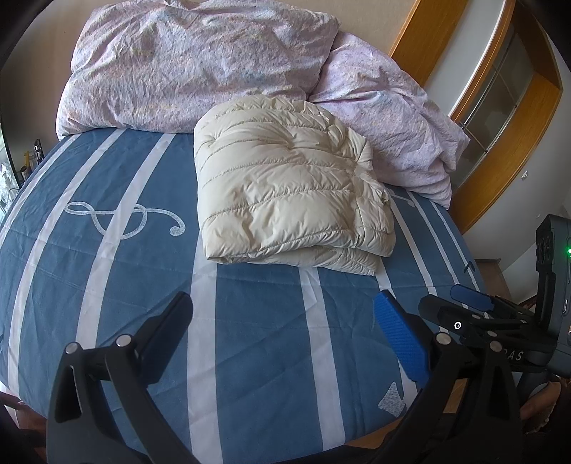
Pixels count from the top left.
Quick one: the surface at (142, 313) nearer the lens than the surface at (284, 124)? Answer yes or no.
yes

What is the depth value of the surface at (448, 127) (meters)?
The surface at (448, 127) lies at roughly 0.480m from the camera.

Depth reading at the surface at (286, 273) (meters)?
The camera is separated from the surface at (286, 273) by 0.277m.

